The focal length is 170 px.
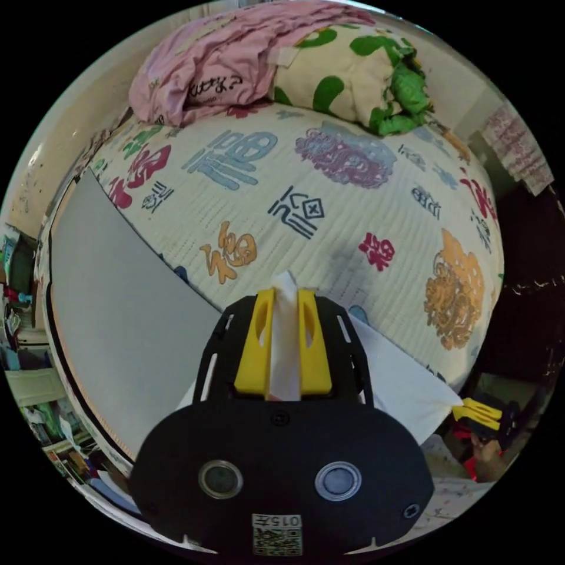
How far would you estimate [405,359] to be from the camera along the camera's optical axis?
211 millimetres

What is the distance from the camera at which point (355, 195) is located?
0.25 m

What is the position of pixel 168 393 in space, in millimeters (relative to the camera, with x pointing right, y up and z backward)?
(-182, -163, -188)

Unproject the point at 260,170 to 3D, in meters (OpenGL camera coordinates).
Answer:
(-0.045, 0.217, -0.259)

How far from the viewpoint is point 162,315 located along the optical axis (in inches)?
8.17

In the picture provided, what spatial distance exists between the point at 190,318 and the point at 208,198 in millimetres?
205

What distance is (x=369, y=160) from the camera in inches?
10.80

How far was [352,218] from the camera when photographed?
24.6cm

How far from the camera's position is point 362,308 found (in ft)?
0.73

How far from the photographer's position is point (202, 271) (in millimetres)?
226

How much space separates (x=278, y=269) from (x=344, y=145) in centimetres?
34.0

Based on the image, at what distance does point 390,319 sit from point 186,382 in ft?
1.04

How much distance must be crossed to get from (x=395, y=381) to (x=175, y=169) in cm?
59.7

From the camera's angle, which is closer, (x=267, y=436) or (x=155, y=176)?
(x=267, y=436)

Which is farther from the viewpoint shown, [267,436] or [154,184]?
[154,184]

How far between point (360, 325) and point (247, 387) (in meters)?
0.20

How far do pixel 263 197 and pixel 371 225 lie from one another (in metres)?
0.18

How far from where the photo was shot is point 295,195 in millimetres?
249

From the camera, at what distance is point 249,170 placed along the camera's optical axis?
259 mm

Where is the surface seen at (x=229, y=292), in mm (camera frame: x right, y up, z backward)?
(-76, -5, -222)

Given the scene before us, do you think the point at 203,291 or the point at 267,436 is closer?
the point at 267,436
